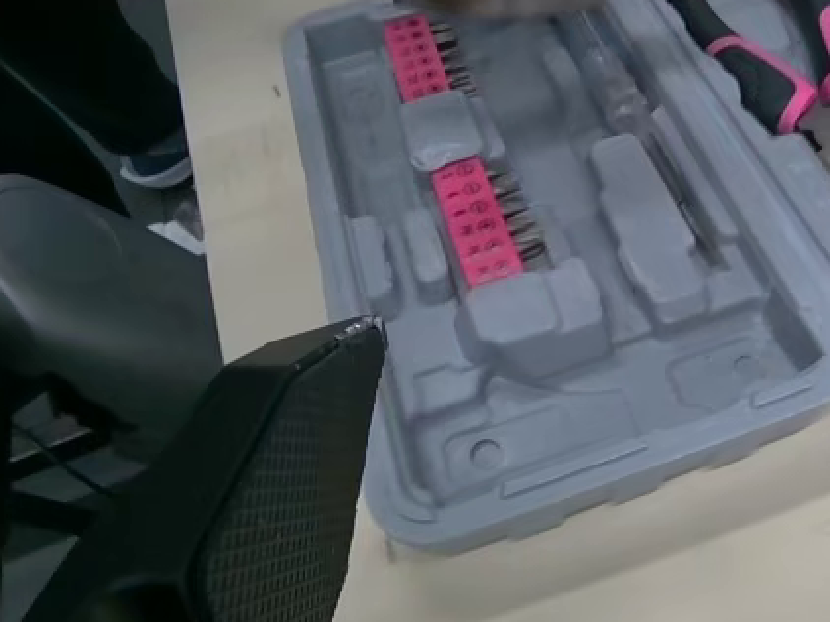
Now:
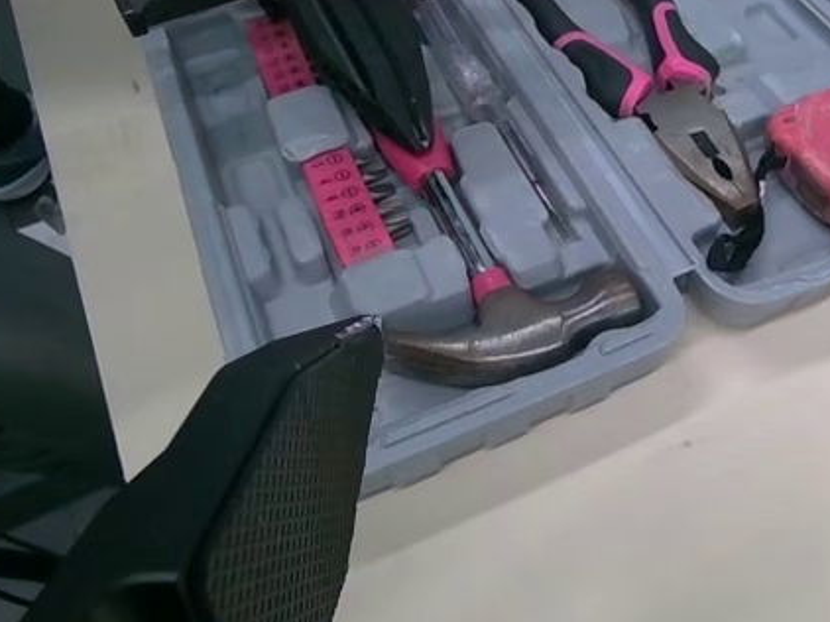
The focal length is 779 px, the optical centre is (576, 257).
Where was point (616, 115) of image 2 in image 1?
[775, 130]
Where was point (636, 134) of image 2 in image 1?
[797, 153]
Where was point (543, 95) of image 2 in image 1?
[693, 107]
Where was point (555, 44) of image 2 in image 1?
[708, 50]
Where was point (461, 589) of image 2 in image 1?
out of view
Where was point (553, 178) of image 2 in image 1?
[702, 199]
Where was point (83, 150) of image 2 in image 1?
[219, 151]
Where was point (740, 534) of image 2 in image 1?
out of view
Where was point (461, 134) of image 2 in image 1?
[600, 146]
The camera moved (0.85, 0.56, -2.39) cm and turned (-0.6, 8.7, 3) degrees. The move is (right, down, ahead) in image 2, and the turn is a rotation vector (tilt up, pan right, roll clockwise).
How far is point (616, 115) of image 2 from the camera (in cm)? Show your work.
Match in image 1: (775, 130)
Lens distortion: small
Corrected for the turn = (775, 130) rotated by (0.6, -8.7, -3) degrees = (646, 118)
Disparity in x = 646 - 616 = 30 px
Pixels from centre = 646 - 576 = 70 px
Depth = (focal length * move right - pixels from centre * move ahead) / disparity = (779 * 0.85 - 70 * (-2.39)) / 30 = (662.15 - (-167.3)) / 30 = 829.45 / 30 = 27.6 cm
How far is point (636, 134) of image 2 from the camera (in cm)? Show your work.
Match in image 1: (797, 153)
Lens distortion: small
Corrected for the turn = (797, 153) rotated by (0.6, -8.7, -3) degrees = (668, 140)
Disparity in x = 668 - 636 = 32 px
Pixels from centre = 668 - 576 = 92 px
Depth = (focal length * move right - pixels from centre * move ahead) / disparity = (779 * 0.85 - 92 * (-2.39)) / 32 = (662.15 - (-219.88)) / 32 = 882.03 / 32 = 27.6 cm
